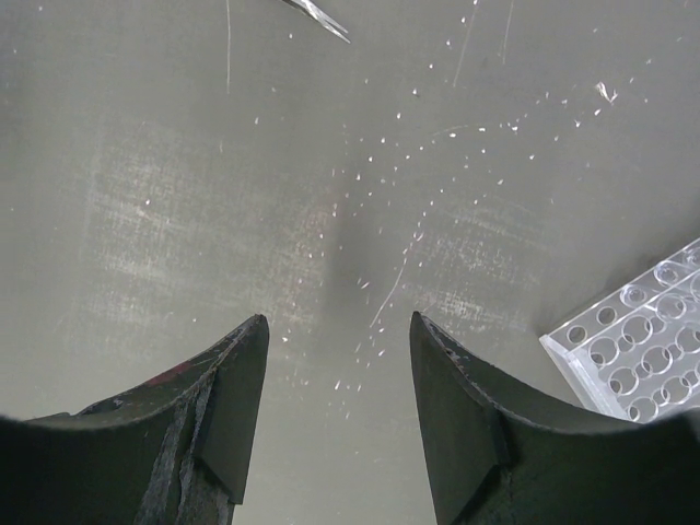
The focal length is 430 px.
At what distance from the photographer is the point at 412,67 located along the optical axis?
0.227m

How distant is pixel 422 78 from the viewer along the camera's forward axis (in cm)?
22.8

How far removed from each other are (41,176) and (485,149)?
25.3 cm

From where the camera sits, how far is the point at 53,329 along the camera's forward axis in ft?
0.852

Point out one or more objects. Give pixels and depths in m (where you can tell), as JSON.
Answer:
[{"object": "clear tube rack", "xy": [640, 350]}, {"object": "thin rod", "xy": [319, 19], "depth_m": 0.226}]

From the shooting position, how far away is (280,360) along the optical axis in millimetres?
255

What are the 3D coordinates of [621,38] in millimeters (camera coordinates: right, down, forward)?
(141, -118, 220)

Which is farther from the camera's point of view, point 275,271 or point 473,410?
point 275,271

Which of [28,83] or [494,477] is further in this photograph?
[28,83]

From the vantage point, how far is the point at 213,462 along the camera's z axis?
0.286 feet

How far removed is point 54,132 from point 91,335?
120mm

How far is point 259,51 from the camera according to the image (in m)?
0.230

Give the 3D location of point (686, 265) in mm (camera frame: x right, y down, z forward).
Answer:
(176, -1, 222)

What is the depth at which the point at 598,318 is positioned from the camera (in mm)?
239

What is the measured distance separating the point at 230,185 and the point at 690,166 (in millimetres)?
251

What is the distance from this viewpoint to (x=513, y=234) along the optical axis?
0.778 ft

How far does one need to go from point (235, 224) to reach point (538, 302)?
17.8cm
